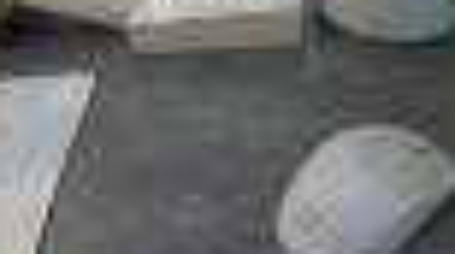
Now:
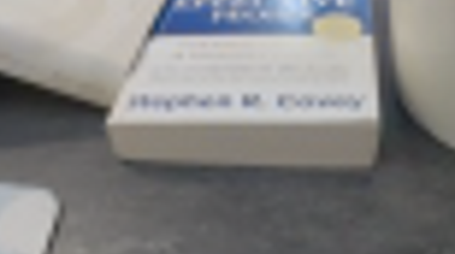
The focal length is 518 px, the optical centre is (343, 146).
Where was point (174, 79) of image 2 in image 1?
[169, 2]
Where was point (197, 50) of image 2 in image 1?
out of view
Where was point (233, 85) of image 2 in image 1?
[208, 1]
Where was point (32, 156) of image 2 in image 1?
[69, 60]
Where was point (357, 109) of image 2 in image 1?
[289, 4]
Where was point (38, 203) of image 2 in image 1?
[80, 79]
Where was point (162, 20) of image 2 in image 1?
out of view
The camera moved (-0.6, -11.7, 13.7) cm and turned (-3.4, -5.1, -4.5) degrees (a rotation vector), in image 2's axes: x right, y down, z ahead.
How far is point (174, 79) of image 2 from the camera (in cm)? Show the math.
Same point in image 1: (169, 2)
Lens distortion: too large to triangulate
Estimated depth ≈ 26.6 cm
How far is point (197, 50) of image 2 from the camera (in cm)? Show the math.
Same point in image 1: out of view, so can't triangulate
Estimated depth ≈ 28.5 cm
